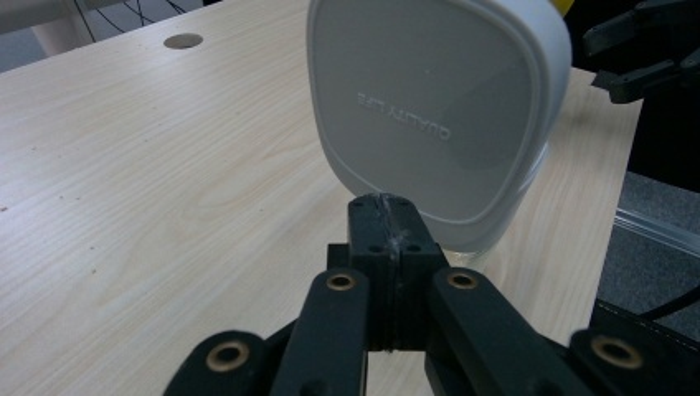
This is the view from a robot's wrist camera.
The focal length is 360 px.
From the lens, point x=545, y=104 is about 11.4 cm away.
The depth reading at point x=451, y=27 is 11.7 cm.
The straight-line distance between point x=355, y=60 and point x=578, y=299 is 20.2 cm.
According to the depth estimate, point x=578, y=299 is 22.4 cm from the camera.
